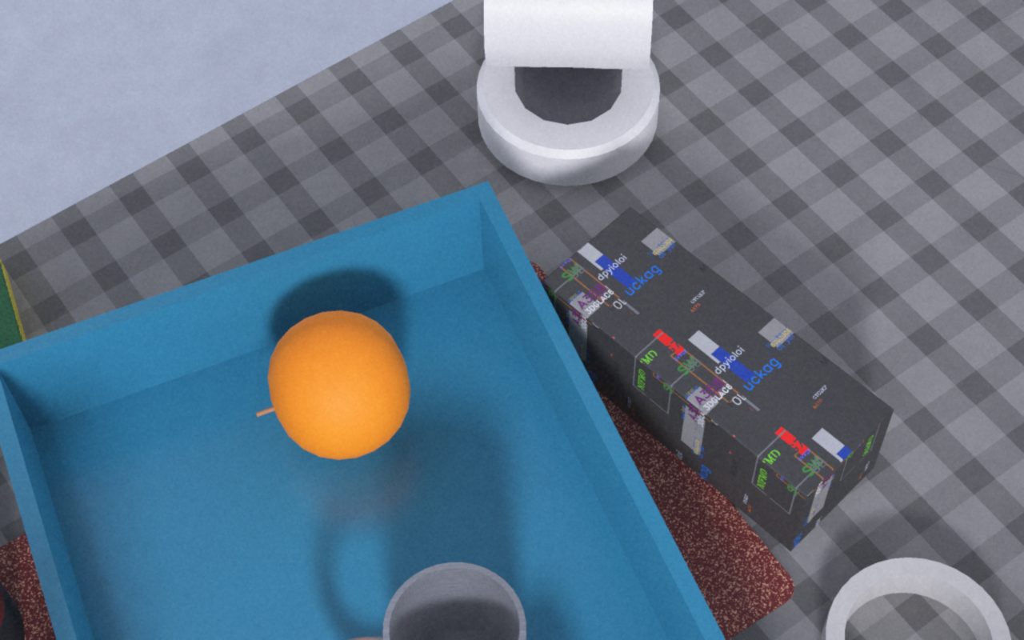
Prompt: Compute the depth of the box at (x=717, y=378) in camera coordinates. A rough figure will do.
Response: 90 centimetres

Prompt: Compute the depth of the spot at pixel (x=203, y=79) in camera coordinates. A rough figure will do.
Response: 196 centimetres

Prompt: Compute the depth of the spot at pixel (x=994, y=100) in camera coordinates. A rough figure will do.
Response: 109 centimetres

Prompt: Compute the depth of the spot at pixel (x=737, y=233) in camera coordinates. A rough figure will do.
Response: 104 centimetres

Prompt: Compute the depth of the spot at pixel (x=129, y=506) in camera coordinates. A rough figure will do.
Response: 94 centimetres

